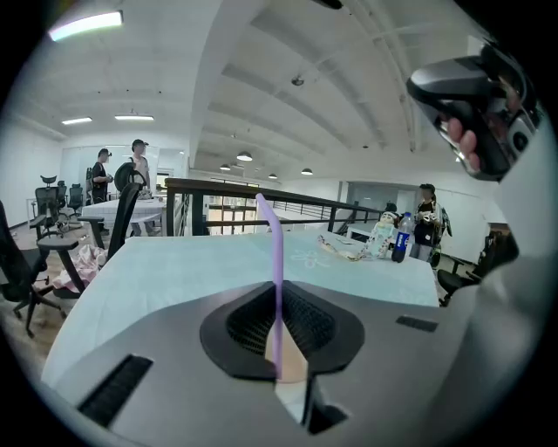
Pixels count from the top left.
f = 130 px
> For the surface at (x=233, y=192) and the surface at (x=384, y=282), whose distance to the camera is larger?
The surface at (x=233, y=192)
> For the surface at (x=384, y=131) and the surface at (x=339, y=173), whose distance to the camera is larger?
The surface at (x=339, y=173)
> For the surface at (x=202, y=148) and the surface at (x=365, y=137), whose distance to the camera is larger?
The surface at (x=202, y=148)
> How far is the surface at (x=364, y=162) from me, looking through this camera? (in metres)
4.67 m
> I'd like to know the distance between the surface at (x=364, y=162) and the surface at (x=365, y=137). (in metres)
1.10 m
